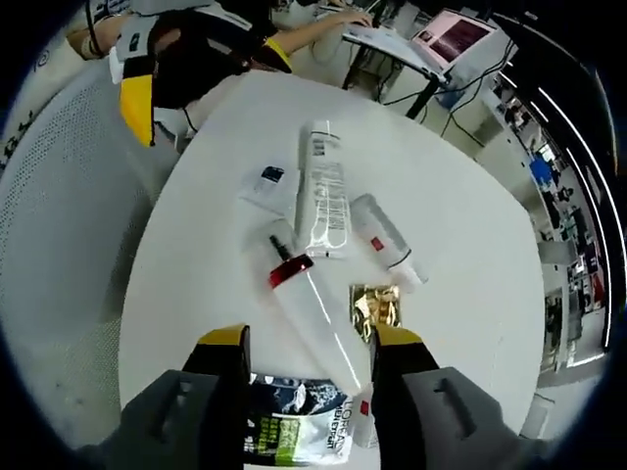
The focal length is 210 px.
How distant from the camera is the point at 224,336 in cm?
8.9

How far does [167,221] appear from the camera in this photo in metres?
0.181

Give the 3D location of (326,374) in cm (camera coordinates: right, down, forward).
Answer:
(1.6, 13.4, 16.6)

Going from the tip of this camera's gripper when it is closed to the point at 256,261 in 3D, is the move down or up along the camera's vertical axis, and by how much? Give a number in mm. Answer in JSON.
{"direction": "up", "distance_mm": 30}

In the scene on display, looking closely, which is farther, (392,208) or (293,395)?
(392,208)

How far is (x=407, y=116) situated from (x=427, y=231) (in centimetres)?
56.1

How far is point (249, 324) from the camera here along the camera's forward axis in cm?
16.9

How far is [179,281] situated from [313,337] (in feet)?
0.433

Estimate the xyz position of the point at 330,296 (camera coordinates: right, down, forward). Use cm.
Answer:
(1.6, 4.8, 16.0)

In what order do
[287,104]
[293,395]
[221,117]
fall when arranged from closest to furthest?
1. [293,395]
2. [221,117]
3. [287,104]

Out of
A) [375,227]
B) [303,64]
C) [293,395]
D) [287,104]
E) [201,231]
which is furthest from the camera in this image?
[303,64]

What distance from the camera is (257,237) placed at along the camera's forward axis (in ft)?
0.661

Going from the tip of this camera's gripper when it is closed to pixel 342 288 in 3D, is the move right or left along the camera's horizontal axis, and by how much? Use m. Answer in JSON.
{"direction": "right", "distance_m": 0.021}

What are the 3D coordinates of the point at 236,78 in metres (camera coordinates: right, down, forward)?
(-0.233, -0.498, 0.489)

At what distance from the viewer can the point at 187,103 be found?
445 millimetres

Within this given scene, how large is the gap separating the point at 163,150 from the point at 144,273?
0.472 feet

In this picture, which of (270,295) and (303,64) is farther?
(303,64)

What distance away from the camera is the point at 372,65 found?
1613mm

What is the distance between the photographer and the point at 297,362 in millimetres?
165

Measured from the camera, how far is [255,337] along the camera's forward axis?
0.544 feet

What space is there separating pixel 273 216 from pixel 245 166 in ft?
0.244

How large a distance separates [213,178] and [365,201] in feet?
0.570

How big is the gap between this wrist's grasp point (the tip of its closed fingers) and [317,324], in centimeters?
2.4

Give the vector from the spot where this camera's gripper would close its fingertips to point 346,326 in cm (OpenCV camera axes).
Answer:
(1.8, 1.8, 2.6)

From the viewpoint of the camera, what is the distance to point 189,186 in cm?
20.2

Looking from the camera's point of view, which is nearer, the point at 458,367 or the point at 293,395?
the point at 293,395

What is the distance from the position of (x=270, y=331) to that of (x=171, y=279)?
0.349 ft
